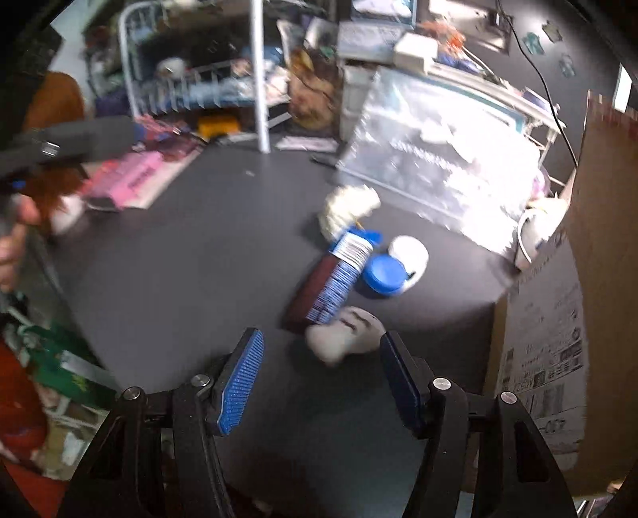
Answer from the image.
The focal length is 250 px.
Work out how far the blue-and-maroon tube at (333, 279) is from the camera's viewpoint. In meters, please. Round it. Estimated at 0.16 meters.
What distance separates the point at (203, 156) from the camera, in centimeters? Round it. Around 32 centimeters.
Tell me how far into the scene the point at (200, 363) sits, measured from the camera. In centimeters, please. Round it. Somewhere near 14 centimeters.
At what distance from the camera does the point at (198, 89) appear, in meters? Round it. Its depth is about 0.27 meters.
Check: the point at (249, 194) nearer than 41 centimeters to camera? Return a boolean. True
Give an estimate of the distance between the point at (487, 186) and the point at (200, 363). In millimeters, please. 323 millimeters
